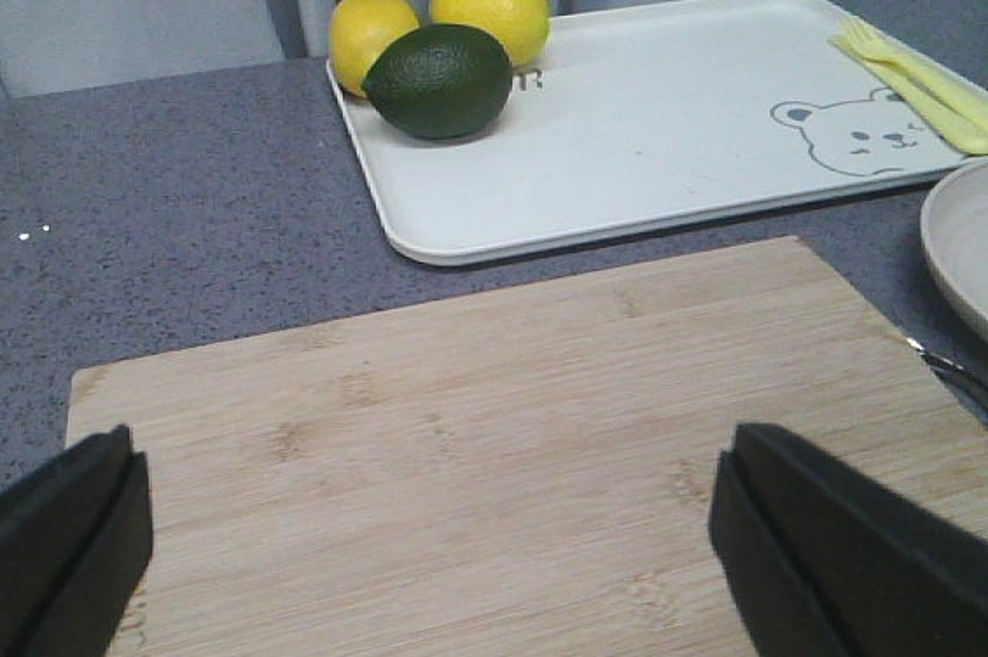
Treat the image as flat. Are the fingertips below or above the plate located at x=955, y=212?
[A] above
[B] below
[B] below

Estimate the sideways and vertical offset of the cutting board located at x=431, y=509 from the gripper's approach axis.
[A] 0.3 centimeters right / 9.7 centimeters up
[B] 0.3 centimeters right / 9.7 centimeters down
[B] 0.3 centimeters right / 9.7 centimeters down

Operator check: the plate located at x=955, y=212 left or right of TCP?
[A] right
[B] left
[A] right

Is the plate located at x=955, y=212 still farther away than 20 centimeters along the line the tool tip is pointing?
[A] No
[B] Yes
[B] Yes

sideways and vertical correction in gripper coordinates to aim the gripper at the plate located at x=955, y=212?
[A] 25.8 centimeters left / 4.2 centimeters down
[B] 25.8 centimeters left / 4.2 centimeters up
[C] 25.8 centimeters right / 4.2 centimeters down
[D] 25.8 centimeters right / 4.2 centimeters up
[C] 25.8 centimeters right / 4.2 centimeters down

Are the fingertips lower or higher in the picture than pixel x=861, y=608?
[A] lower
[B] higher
[B] higher

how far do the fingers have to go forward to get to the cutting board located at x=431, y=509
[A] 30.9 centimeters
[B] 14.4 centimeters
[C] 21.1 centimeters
[B] 14.4 centimeters

